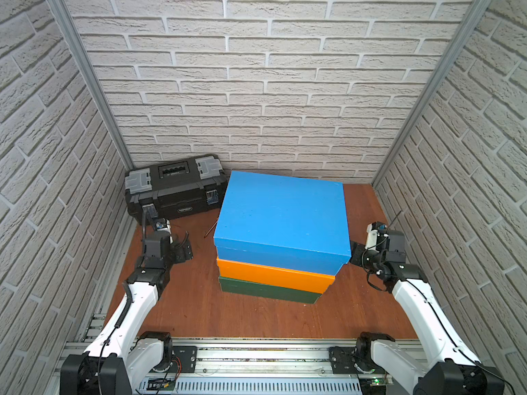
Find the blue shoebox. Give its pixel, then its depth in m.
(252, 230), 0.633 m
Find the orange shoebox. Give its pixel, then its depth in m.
(284, 277), 0.682 m
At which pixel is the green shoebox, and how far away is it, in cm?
(229, 285), 81.3 cm
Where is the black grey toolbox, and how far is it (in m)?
(203, 179), 1.002 m
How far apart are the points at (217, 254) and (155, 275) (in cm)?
17.0
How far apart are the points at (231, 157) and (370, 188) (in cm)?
70.2
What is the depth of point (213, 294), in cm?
88.6
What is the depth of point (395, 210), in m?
1.119
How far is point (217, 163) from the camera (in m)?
1.062
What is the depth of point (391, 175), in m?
1.149
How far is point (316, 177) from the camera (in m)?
1.245
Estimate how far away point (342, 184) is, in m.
0.736
